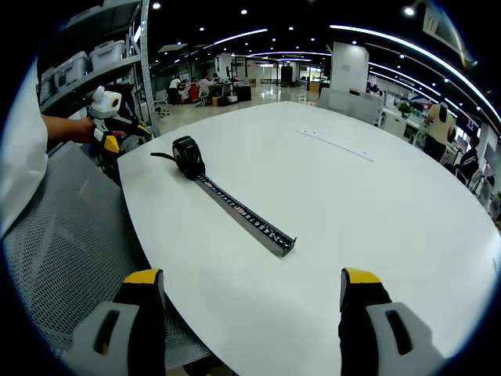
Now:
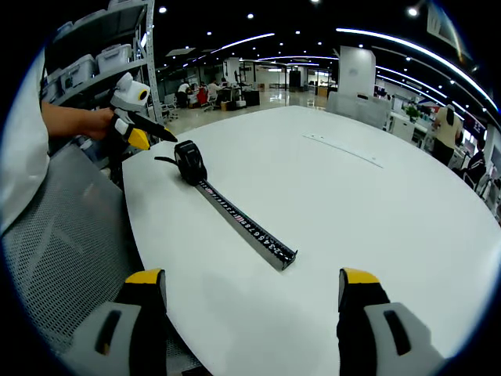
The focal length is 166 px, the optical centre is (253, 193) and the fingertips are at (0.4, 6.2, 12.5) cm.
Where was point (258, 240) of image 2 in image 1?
[259, 229]
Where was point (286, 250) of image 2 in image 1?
[286, 237]
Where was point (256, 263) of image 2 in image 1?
[256, 252]
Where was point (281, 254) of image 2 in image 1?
[281, 241]
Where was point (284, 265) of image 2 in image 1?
[284, 252]
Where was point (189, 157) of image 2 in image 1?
[187, 152]
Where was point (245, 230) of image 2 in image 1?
[246, 221]
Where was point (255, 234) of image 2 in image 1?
[256, 224]
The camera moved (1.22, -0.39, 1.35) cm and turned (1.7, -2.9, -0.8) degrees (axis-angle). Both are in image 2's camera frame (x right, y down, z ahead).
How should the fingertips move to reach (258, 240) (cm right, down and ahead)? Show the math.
Same point in image 1: (259, 229)
Lens distortion: small
With the camera's turn undone = (259, 229) rotated by (-1.7, 2.9, 0.8) degrees = (267, 234)
Parallax in x = 267 − 258 = 9 px, too small to triangulate
Depth ≈ 21.2 cm
Right of the camera = (x − centre x) × depth / focal length = (258 − 253) × 21.2 / 166 = 0.6 cm
Down from the camera = (y − centre y) × depth / focal length = (240 − 193) × 21.2 / 166 = 6.0 cm
From the fingertips = (right, down, depth) − fingertips = (0.6, 6.0, 21.2) − (0.4, 6.2, 12.5) = (0.2, -0.2, 8.7) cm
Is that point where the fingertips would close? no
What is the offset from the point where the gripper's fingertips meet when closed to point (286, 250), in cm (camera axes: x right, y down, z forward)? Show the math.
Same point in image 1: (286, 237)
Lens distortion: small
With the camera's turn undone = (286, 237) rotated by (-1.7, 2.9, 0.8) degrees = (294, 243)
Parallax in x = 294 − 286 = 8 px, too small to triangulate
Depth ≈ 19.5 cm
Right of the camera ≈ 4.1 cm
Down from the camera ≈ 7.0 cm
From the fingertips = (right, down, depth) − fingertips = (4.1, 7.0, 19.5) − (0.4, 6.2, 12.5) = (3.7, 0.8, 7.0) cm
Is that point where the fingertips would close? no
